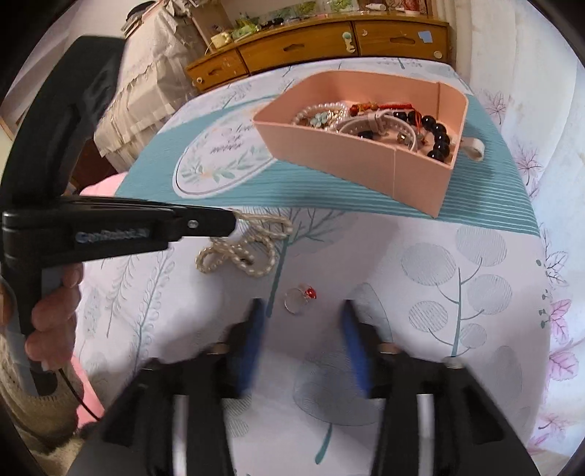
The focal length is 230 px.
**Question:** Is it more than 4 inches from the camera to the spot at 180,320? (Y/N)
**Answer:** Y

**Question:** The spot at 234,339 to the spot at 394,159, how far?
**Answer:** 5.2 inches or so.

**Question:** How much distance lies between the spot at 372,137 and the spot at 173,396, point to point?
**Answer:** Estimated: 8.8 inches.

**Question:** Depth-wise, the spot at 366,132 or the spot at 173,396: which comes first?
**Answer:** Looks like the spot at 173,396.

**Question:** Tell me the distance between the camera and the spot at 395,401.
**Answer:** 2.1 inches from the camera.

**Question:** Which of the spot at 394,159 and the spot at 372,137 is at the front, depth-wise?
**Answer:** The spot at 394,159, I think.

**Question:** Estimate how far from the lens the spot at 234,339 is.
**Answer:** The depth is 3.5 inches.

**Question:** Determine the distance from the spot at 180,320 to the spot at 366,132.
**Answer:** My estimate is 9.0 inches.

